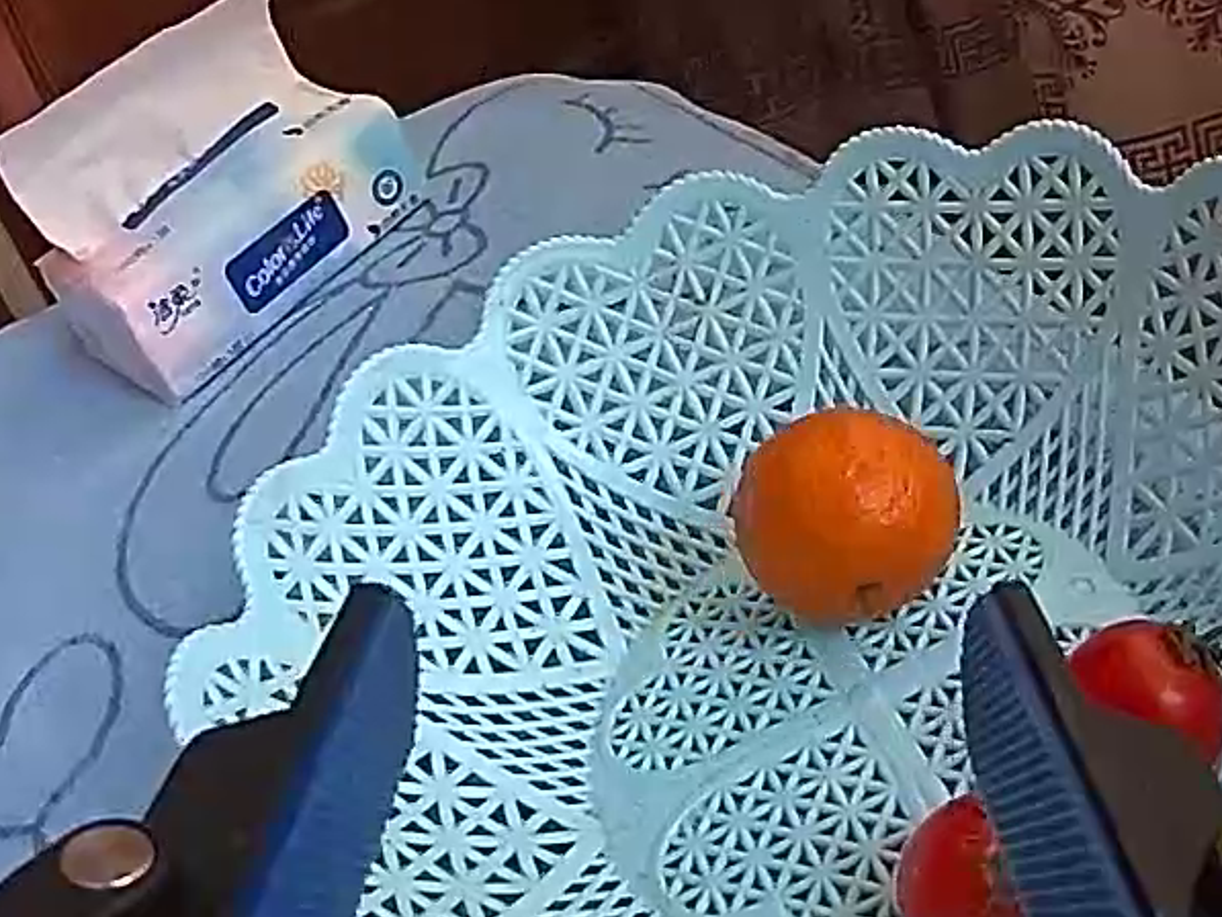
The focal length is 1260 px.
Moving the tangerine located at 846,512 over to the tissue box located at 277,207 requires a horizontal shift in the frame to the left.
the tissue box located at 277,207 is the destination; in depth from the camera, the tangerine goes farther
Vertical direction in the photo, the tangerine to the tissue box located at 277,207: up.
